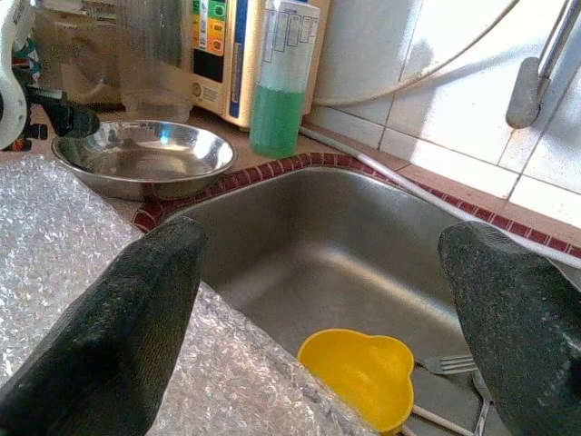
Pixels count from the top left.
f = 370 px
(1) Along the viewing direction, how far away is the fork located at (449, 366)?
a. 83.4 centimeters
b. 39.8 centimeters
Solution: b.
(2) Depth estimate for the spot at pixel (254, 215), please.
a. 42.8 centimeters
b. 22.3 centimeters
Solution: a.
(3) How far away does the spot at pixel (378, 213) sit from the point where this was shot?
a. 28.4 centimeters
b. 48.2 centimeters
c. 139.0 centimeters
d. 81.8 centimeters
Solution: b.
(4) What's the range from the camera to the spot at pixel (8, 90)?
a. 22.5 centimeters
b. 11.4 centimeters
Solution: a.
(5) For the spot at pixel (241, 357) and the spot at pixel (72, 117), whose distance to the camera is larger?
a. the spot at pixel (72, 117)
b. the spot at pixel (241, 357)
Solution: a.
(6) How far is the spot at pixel (253, 334) from where the picture was taken?
a. 26.1 centimeters
b. 18.5 centimeters
c. 13.2 centimeters
d. 36.8 centimeters
Solution: b.
(7) Under 10 centimeters from the camera, the spot at pixel (69, 106)?
a. No
b. Yes
Solution: a.
(8) If you measured straight from the fork located at (449, 366) to the spot at pixel (378, 213) with a ruler, what would you get?
a. 10.2 centimeters
b. 19.7 centimeters
Solution: b.
